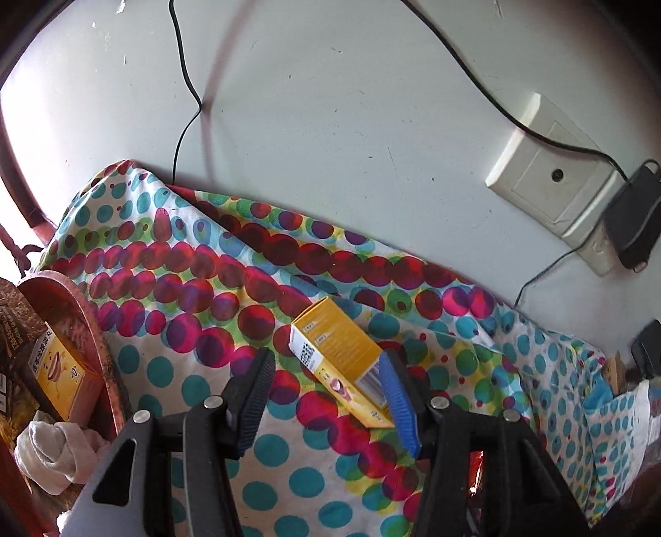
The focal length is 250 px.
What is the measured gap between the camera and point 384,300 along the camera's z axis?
0.731ft

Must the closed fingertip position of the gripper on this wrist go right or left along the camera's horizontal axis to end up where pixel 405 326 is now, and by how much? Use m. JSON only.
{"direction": "right", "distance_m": 0.064}

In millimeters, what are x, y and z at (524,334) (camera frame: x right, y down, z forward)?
(228, 58, 221)

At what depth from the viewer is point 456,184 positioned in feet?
0.529

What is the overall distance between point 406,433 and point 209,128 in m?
0.263

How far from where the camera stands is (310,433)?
0.518ft

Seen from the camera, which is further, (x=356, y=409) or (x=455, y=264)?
(x=455, y=264)

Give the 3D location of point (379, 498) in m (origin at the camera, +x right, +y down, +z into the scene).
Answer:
(0.040, 0.159, 0.135)

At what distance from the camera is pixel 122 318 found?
17.1cm

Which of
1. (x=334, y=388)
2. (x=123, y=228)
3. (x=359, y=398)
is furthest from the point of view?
(x=123, y=228)

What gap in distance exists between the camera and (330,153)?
17.9 centimetres

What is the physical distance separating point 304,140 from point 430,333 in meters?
0.187

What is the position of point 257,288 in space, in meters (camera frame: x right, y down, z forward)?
(-0.056, 0.003, 0.205)

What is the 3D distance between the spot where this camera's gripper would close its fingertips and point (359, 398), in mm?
37

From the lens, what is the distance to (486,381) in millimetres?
188

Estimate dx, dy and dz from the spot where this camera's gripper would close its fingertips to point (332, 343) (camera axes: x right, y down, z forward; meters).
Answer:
(0.004, -0.001, 0.013)

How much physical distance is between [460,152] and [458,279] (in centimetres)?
12.5

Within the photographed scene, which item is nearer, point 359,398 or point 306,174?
point 359,398

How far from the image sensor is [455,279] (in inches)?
8.79

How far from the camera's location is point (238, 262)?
200 mm

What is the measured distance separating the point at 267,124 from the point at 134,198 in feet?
0.606

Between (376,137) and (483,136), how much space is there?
0.077 metres

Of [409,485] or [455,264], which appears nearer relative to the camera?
[409,485]

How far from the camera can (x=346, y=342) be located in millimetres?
145

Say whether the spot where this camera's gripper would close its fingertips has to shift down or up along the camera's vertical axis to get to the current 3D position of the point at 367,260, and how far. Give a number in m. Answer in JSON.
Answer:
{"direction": "up", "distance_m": 0.057}

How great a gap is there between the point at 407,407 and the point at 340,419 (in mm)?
109

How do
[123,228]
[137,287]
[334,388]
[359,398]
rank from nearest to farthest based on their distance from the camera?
[359,398] < [334,388] < [137,287] < [123,228]
